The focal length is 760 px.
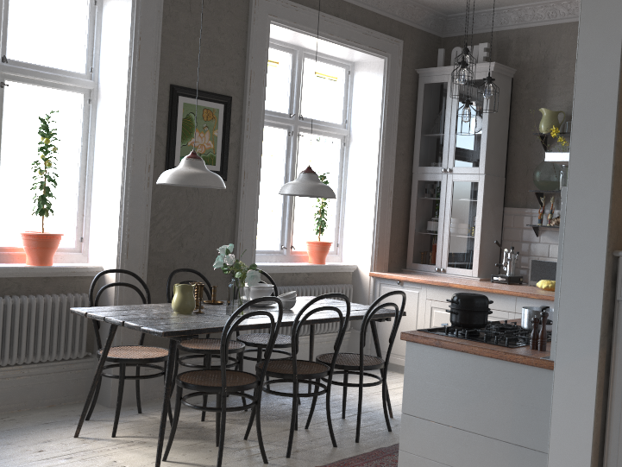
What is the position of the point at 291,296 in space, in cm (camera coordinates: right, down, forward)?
(-12, 40, 485)

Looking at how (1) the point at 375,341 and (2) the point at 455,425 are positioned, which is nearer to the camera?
(2) the point at 455,425

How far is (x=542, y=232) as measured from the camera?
651cm

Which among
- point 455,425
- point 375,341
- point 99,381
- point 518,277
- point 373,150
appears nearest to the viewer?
point 455,425

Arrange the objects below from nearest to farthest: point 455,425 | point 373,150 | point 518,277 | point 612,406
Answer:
point 612,406, point 455,425, point 518,277, point 373,150

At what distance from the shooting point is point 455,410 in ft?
10.3

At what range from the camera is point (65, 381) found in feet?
16.9

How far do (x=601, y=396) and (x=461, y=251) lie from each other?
406cm

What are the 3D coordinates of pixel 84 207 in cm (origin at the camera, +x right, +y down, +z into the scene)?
(-152, -18, 535)

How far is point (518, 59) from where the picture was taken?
6.78 meters

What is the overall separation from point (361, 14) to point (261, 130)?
1.55m

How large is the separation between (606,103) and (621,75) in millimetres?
107

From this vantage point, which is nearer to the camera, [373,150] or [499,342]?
[499,342]

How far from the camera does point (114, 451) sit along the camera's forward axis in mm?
4221

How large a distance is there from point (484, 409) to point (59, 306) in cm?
301

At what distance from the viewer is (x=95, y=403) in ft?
15.7

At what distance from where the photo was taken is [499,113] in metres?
6.64

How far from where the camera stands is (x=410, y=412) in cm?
332

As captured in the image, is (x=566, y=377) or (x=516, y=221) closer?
(x=566, y=377)

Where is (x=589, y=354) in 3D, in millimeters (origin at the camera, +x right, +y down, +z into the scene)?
(1002, 436, 2672)

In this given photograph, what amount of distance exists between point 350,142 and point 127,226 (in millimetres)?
2629

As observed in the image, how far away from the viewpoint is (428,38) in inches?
285

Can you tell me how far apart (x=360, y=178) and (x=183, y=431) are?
3.12 m
